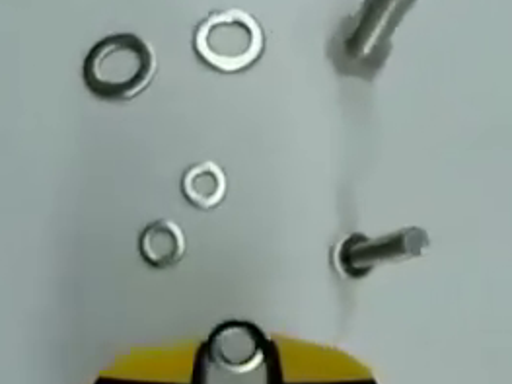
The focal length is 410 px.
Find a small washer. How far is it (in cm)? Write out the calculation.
Position in the image: (232, 16)
Edges: (195, 40), (263, 40)
Size in the image = 263 - 195 = 68 px
Actual size ~ 3.4 cm
Distance from the camera = focal length * actual size / size in the image = 410 * 3.4 / 68 = 20.5 cm
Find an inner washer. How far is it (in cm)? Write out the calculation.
Position in the image: (205, 201)
Edges: (197, 164), (212, 208)
Size in the image = sqrt((212 - 197)**2 + (208 - 164)**2) = 46 px
Actual size ~ 2.0 cm
Distance from the camera = focal length * actual size / size in the image = 410 * 2.0 / 46 = 17.8 cm
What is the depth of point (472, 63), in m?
0.20
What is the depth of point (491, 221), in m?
0.17
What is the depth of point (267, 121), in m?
0.19
